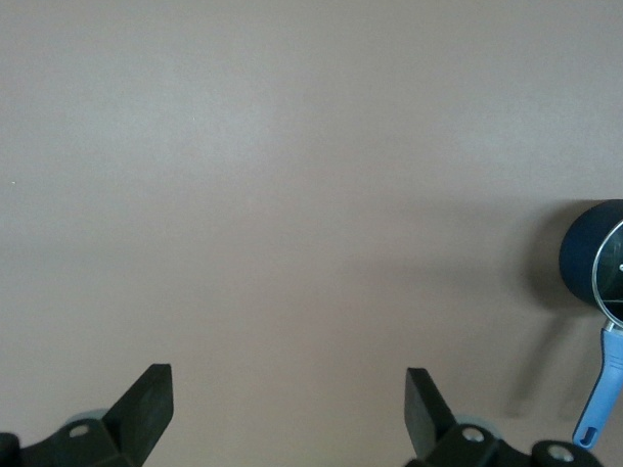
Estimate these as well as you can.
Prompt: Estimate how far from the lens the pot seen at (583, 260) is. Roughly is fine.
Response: 506 mm.

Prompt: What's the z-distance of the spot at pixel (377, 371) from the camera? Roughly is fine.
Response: 609 mm.

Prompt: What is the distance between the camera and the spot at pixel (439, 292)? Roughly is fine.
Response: 585 mm.

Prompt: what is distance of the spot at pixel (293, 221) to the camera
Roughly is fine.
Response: 574 mm.

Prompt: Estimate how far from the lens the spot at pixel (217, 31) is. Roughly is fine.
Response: 533 mm.

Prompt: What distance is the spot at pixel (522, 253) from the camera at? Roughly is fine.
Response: 571 mm.

